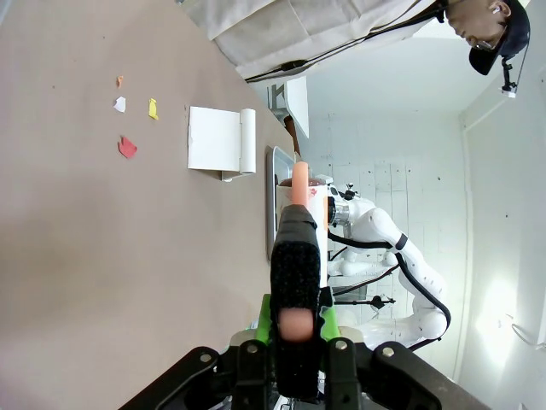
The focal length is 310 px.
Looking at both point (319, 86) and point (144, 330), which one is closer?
point (144, 330)

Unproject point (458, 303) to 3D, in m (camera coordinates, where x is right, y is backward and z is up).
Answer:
(2.345, -3.305, -1.189)

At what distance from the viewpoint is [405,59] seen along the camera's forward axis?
8.717 ft

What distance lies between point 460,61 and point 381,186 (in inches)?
71.77

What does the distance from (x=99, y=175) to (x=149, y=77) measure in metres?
0.160

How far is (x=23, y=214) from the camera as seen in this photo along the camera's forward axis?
0.641ft

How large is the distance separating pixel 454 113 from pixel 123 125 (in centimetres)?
414.1

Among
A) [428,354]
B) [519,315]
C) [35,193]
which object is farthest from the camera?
[428,354]

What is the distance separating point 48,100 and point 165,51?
226 millimetres

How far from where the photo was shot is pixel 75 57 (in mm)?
237

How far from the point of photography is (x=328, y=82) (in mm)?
3347

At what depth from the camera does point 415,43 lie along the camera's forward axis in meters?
2.401

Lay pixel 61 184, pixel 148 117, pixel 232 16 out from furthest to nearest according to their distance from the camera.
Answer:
1. pixel 232 16
2. pixel 148 117
3. pixel 61 184

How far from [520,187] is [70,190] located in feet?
10.283

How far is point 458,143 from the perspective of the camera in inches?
136.02

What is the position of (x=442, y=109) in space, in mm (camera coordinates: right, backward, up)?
(2165, -3413, 1276)

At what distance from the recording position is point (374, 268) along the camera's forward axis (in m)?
2.085

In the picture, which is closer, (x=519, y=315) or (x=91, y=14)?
(x=91, y=14)

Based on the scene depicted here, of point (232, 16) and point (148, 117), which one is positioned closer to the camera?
point (148, 117)

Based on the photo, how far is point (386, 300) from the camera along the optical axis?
247.5 centimetres

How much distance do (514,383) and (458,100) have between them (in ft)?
10.341

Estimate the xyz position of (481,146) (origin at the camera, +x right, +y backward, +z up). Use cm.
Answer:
(240.4, -295.5, 72.7)

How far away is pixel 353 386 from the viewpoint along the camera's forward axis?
0.253 feet
